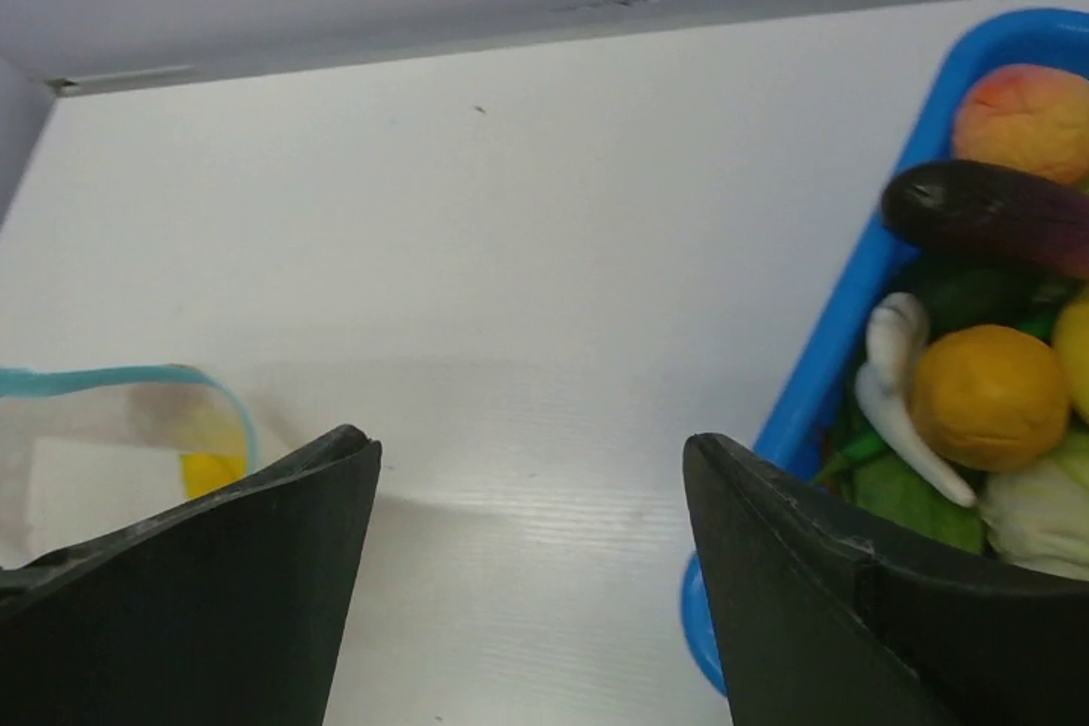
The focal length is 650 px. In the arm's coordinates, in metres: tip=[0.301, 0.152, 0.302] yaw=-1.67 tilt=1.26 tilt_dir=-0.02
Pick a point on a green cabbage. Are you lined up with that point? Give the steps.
Green cabbage: pixel (1083, 513)
Going straight down, the gripper lands at: (647, 556)
Offset right in the picture: about 0.194 m
Offset up in the picture: about 0.003 m
Picture right, in the arm's axes = (cos(yaw), sin(yaw)) = (cos(-1.67), sin(-1.67)) = (-0.099, -0.995)
Picture up, in the arm's axes = (-sin(yaw), cos(yaw)) = (0.995, -0.099)
Move = offset right * picture right + offset up * picture up = 0.194 * (-0.099, -0.995) + 0.003 * (0.995, -0.099) = (-0.016, -0.193) m
New position = tip + move = (0.301, 0.152) + (-0.016, -0.193) = (0.285, -0.041) m
Length of the move = sqrt((-0.016)^2 + (-0.193)^2) = 0.194 m
Lined up (within 0.02 m)? 0.194 >= 0.02, so no
